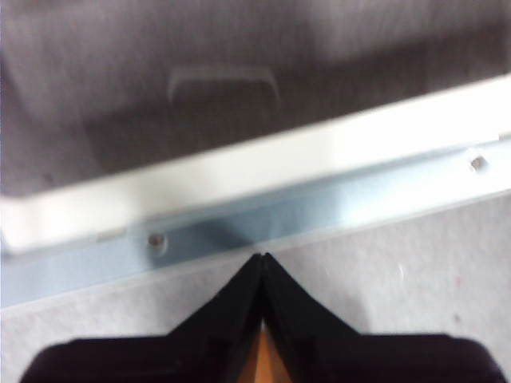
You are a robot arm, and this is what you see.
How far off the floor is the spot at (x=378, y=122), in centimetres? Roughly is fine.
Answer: Approximately 4 cm
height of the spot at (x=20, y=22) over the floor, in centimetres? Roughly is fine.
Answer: Approximately 0 cm
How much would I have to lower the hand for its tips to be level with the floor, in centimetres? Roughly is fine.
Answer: Approximately 6 cm
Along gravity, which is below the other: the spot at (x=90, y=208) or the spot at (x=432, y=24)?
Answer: The spot at (x=432, y=24)
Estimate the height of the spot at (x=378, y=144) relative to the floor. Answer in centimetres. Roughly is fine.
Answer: Approximately 4 cm
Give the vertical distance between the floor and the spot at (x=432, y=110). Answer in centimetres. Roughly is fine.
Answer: Approximately 4 cm
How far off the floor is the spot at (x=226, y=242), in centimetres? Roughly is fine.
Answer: Approximately 4 cm
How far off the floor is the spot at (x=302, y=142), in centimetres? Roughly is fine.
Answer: Approximately 4 cm
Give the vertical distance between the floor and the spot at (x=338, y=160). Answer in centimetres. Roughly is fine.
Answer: Approximately 4 cm
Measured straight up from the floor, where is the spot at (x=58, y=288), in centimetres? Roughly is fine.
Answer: Approximately 5 cm
